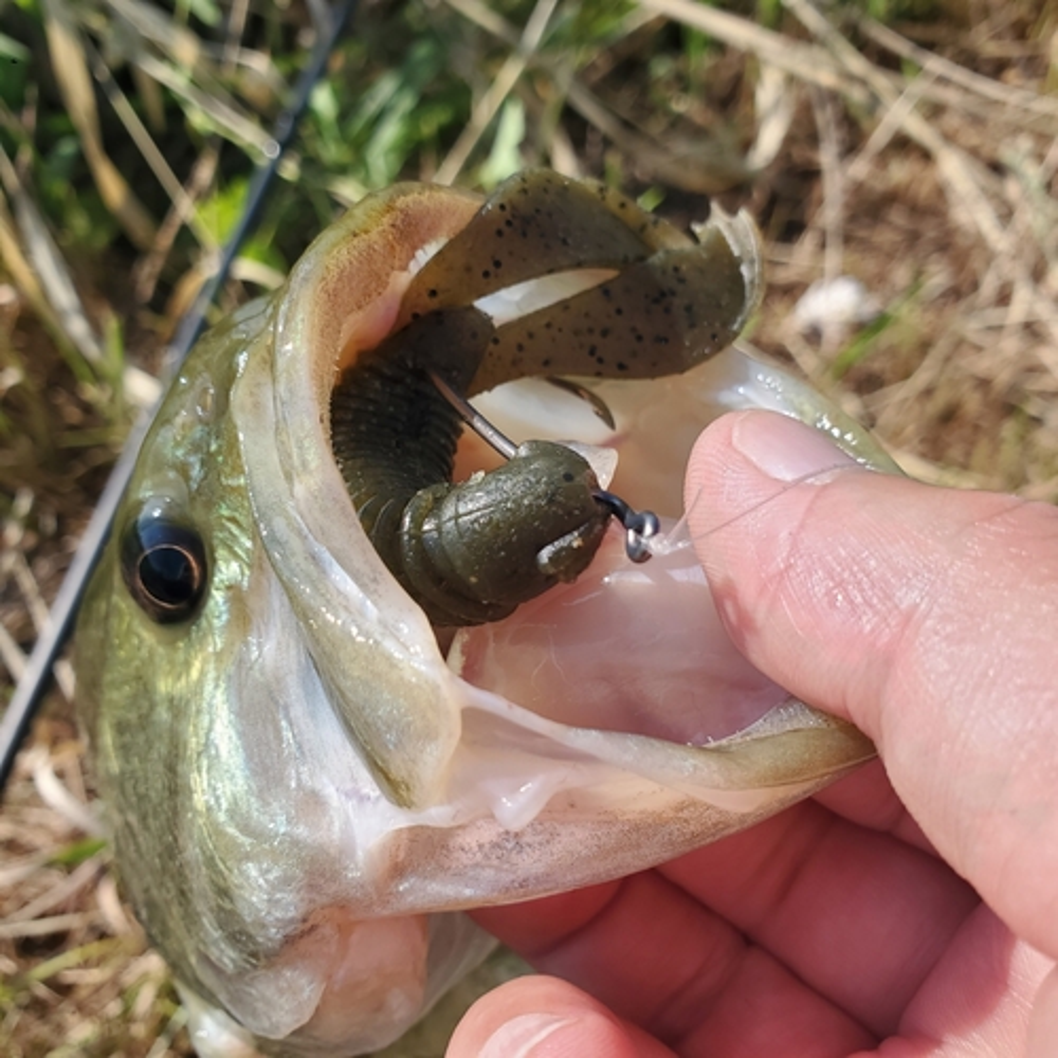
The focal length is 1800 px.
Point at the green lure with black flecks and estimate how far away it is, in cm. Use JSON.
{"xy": [475, 356], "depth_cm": 17.4}
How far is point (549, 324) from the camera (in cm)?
17.8
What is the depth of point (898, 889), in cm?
21.4
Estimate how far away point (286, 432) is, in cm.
14.9
